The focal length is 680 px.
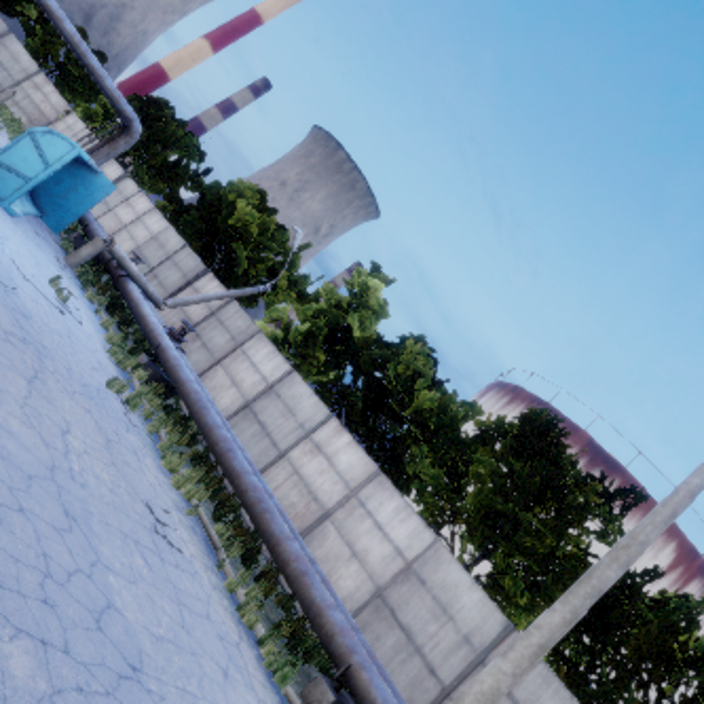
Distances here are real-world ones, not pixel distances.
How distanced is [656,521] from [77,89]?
58072 mm

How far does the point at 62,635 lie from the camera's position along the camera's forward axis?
7.12m

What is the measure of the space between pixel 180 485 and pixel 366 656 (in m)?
5.50

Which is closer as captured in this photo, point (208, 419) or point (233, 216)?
point (208, 419)

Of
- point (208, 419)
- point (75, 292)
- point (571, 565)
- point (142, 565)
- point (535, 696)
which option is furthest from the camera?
point (75, 292)

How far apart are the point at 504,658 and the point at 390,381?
17.0 m

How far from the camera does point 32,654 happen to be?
6473 mm

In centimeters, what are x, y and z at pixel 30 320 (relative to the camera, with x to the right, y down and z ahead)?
(-634, -70, 1485)

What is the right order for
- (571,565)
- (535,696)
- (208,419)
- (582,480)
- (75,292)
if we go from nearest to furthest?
(535,696) → (571,565) → (208,419) → (582,480) → (75,292)

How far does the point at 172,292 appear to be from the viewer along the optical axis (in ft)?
97.1

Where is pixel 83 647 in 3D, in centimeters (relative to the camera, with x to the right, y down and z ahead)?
(-255, 289, 729)

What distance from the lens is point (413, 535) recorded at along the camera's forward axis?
671 inches

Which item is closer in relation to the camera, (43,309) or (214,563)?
(214,563)

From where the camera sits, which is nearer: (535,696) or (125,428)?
(535,696)

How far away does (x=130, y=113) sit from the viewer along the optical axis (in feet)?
98.0

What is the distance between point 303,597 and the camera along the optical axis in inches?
542

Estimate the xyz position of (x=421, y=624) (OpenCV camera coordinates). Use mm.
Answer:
(1688, 6076, 15380)

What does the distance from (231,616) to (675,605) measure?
424 inches

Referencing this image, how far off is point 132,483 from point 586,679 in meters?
11.9

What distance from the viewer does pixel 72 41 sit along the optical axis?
27725mm

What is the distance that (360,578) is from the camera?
668 inches

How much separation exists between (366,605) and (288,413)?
23.9 feet

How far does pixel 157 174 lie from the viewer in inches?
1929
